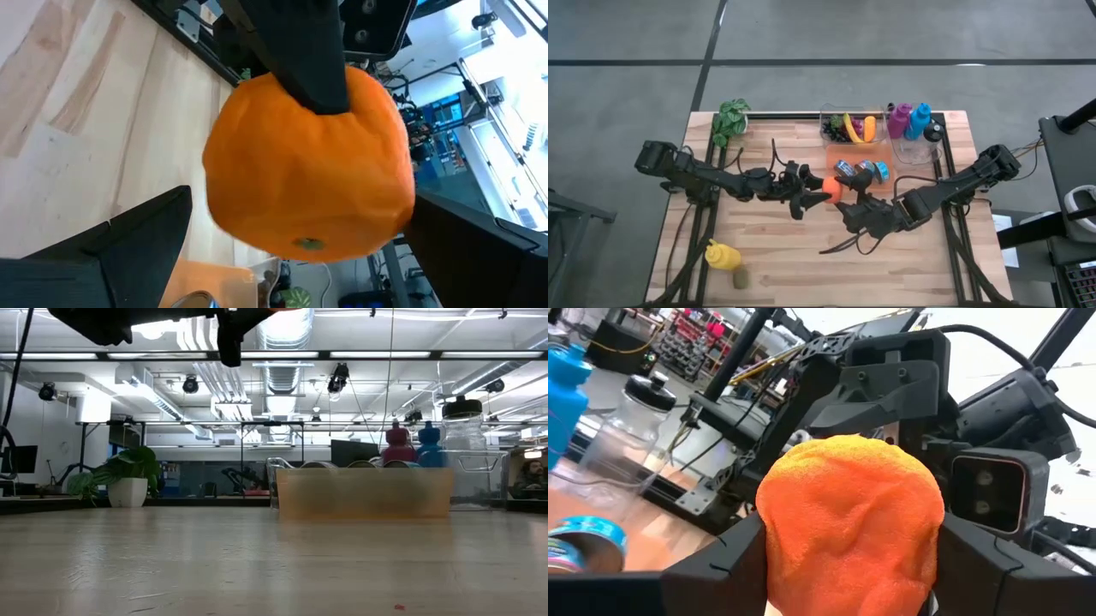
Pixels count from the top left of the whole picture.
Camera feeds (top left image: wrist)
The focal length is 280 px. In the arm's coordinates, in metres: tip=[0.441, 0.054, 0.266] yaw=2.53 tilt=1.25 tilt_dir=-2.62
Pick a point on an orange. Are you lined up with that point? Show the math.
Orange: at (308, 162)
Going straight down, the gripper lands at: (35, 293)
Error right in the image ≈ -0.032 m (as if seen from straight overhead; perspective puts the point's pixel right of the landing spot)
Error up in the image ≈ -0.013 m (as if seen from straight overhead; perspective puts the point's pixel above the landing spot)
Image right, in the arm's axes = (cos(yaw), sin(yaw)) = (cos(2.53), sin(2.53)) = (-0.819, 0.574)
Image up, in the arm's axes = (-sin(yaw), cos(yaw)) = (-0.574, -0.819)
Move = error right × image right + error up × image up = -0.032 × (-0.819, 0.574) + (-0.013) × (-0.574, -0.819) = (0.034, -0.008) m
Goal = tip + move = (0.441, 0.054) + (0.034, -0.008) = (0.475, 0.046) m
Distance to move = √(0.034² + (-0.008)²) = 0.035 m
Lined up (within 0.02 m)? 0.035 ≥ 0.02, so no
